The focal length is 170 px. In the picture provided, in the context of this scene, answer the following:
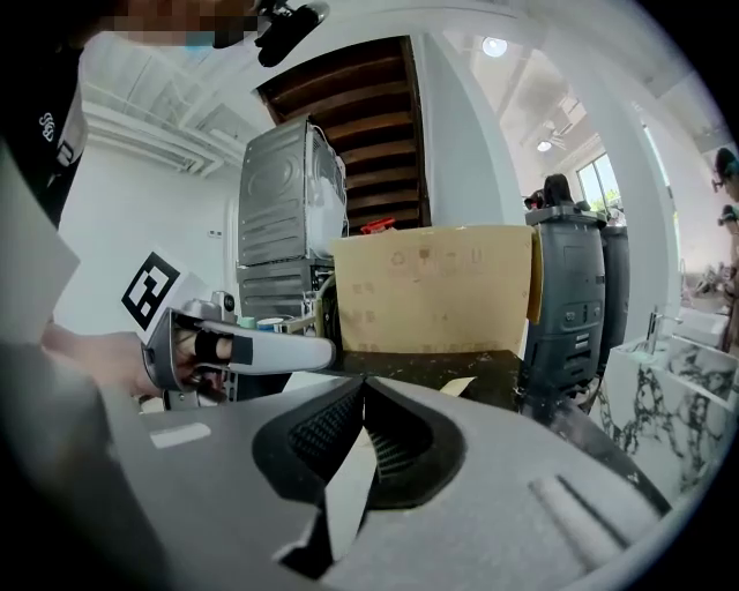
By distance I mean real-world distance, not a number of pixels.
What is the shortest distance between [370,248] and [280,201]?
2.101 ft

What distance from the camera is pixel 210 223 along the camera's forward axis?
170.1cm

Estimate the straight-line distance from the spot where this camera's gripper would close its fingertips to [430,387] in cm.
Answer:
23.2

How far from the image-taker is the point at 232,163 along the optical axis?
153.8cm

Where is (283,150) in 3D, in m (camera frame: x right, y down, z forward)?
(-0.440, -0.739, 0.709)

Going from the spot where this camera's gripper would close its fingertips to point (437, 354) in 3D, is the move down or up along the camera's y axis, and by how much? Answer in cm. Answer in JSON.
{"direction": "down", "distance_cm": 9.8}

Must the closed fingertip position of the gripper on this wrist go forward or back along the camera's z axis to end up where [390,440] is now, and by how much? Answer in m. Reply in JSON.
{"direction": "back", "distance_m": 0.029}

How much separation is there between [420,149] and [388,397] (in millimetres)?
1945

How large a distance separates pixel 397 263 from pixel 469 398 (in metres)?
0.30

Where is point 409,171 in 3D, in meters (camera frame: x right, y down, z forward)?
(0.426, -1.249, 1.569)

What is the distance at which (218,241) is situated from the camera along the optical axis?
1.84 metres

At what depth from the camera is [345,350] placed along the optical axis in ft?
1.54

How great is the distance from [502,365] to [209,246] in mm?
2786

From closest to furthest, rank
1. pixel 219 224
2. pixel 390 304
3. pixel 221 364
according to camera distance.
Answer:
pixel 221 364, pixel 390 304, pixel 219 224

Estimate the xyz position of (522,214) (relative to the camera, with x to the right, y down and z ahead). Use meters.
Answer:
(0.550, -0.279, 0.471)

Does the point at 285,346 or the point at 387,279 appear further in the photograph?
the point at 387,279

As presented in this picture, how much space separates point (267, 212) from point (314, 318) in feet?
2.26

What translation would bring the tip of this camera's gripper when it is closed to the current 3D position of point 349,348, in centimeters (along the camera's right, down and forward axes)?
(-4.5, 10.0, 36.0)

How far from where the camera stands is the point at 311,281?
74.2 centimetres

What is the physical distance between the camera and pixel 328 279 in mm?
814

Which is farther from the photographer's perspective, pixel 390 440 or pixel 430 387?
pixel 430 387

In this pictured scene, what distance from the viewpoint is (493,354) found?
34.7 centimetres

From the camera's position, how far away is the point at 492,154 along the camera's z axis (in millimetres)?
470

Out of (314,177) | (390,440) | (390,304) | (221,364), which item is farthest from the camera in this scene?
(314,177)

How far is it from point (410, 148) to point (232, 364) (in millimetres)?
1923

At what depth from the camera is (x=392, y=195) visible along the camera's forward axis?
185.9 centimetres

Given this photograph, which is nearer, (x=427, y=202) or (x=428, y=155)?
(x=428, y=155)
